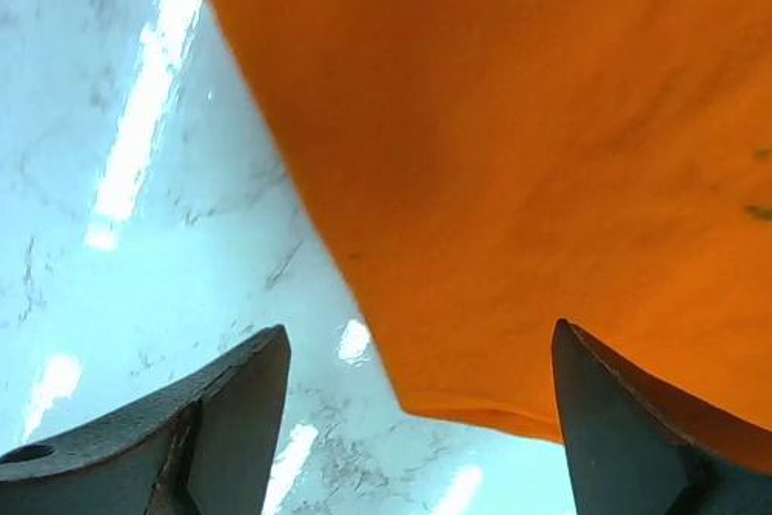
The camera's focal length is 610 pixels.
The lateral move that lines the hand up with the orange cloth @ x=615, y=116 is 6.1 centimetres to the right.
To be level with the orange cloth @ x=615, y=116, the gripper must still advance 7.3 centimetres.
